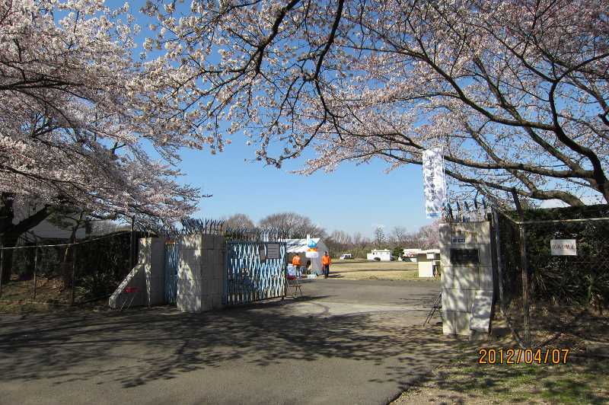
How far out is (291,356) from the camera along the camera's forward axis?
6.79m

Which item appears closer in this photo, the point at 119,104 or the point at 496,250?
the point at 496,250

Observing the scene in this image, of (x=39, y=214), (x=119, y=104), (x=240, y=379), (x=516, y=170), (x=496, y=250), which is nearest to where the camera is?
(x=240, y=379)

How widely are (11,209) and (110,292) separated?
6.98 metres

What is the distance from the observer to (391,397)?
490 cm

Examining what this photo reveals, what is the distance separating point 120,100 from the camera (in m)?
9.52

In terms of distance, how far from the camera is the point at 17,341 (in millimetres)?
7863

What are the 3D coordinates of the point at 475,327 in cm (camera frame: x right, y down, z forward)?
(320, 234, 759)

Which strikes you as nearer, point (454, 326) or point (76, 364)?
point (76, 364)

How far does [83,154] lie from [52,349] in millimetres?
5608

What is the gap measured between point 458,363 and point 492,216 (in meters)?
3.35

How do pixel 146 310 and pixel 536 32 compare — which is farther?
pixel 146 310

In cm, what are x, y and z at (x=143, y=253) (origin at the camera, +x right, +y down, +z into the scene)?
(-514, 164, 1294)

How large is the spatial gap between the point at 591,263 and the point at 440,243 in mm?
2727

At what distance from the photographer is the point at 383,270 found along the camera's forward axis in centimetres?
3800

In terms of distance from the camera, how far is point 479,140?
39.3 feet

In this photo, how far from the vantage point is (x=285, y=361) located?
650 centimetres

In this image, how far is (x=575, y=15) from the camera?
7887mm

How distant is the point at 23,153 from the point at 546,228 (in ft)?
41.3

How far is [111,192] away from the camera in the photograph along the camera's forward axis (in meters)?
11.9

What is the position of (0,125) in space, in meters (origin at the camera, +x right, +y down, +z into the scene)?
(-8.05, -2.04, 10.73)

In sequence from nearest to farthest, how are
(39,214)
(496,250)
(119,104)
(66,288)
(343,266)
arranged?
(496,250) → (119,104) → (66,288) → (39,214) → (343,266)

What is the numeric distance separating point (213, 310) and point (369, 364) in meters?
6.46
